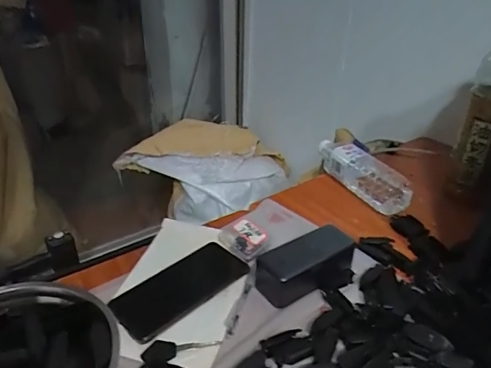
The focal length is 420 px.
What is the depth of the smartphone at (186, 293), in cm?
52.1
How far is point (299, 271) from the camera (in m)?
0.509
